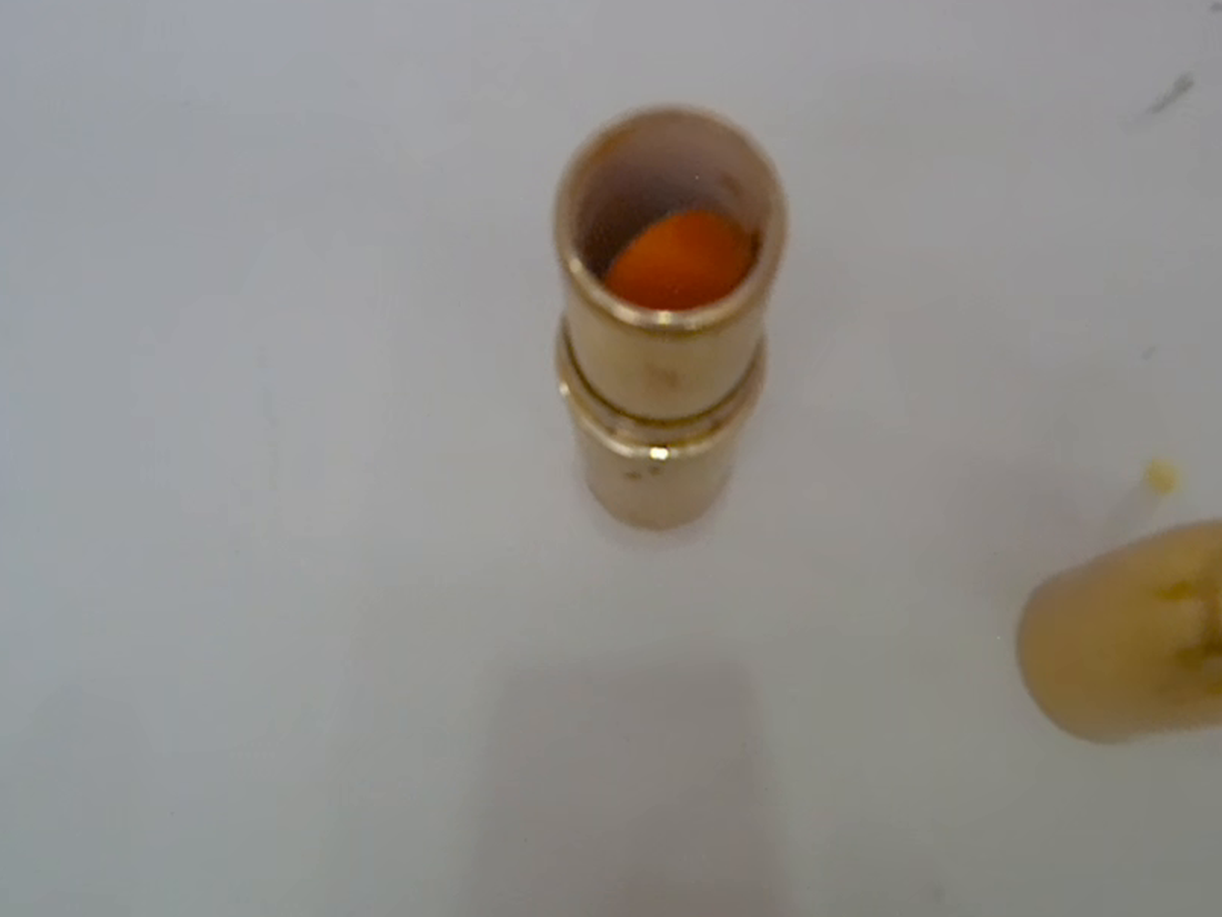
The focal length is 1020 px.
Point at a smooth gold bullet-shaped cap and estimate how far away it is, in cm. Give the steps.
Location: (1187, 628)
Endpoints: (1159, 533), (1207, 725)
Apparent size = sqrt((1207 - 1159)^2 + (725 - 533)^2) = 198 px
Physical size ≈ 1.8 cm
Distance = focal length * physical size / apparent size = 1020 * 1.8 / 198 = 9.3 cm
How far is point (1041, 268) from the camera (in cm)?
13.5
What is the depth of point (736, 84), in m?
0.14
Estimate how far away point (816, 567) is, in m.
0.13
